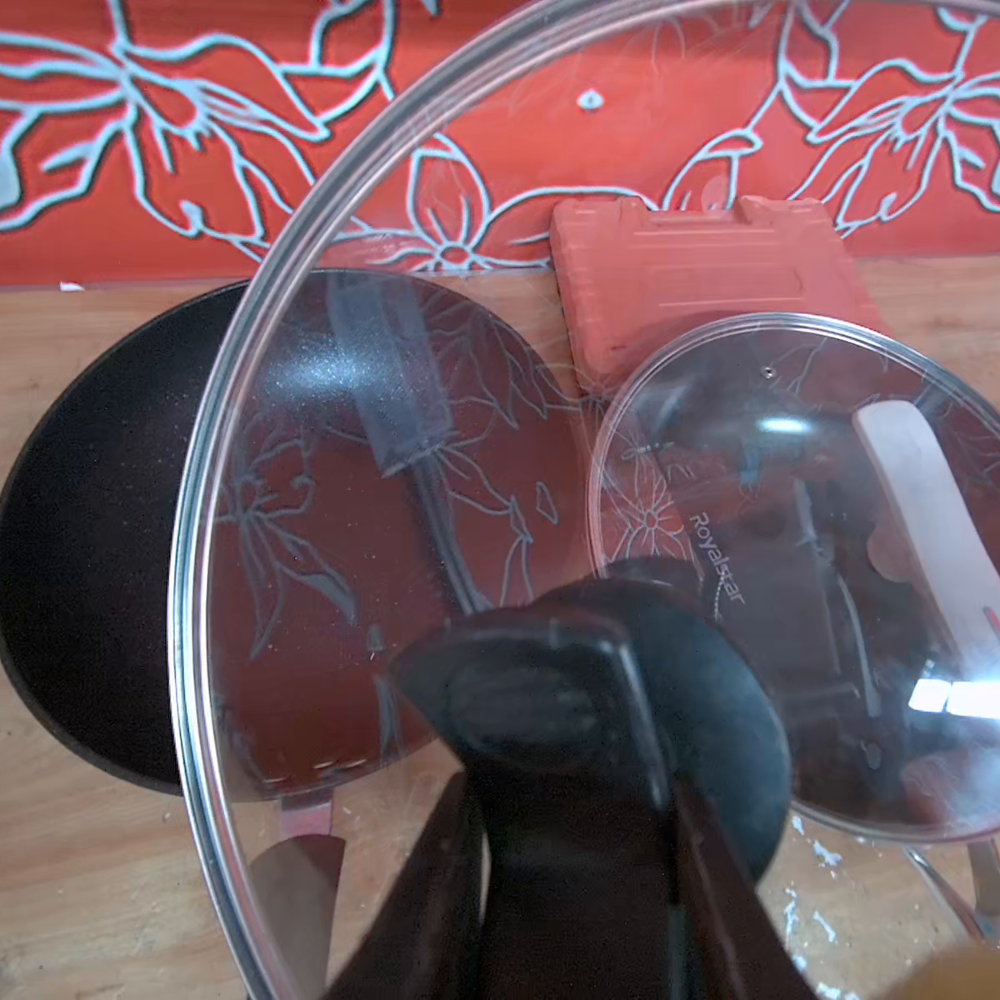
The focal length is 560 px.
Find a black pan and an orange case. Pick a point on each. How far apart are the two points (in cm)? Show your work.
Black pan: pixel (89, 564), depth ~ 32.2 cm
Orange case: pixel (704, 262), depth ~ 49.4 cm
Gap across the image ~ 45.6 cm
Depth gap = 49.4 - 32.2 = 17.2 cm
Distance = sqrt(gap across the image**2 + depth gap**2) = sqrt(45.6**2 + 17.2**2) = 48.7 cm
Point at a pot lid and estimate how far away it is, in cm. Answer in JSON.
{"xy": [712, 175], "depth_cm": 51.7}
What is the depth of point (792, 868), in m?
0.33
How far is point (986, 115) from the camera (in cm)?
52.7
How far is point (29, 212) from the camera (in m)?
0.42
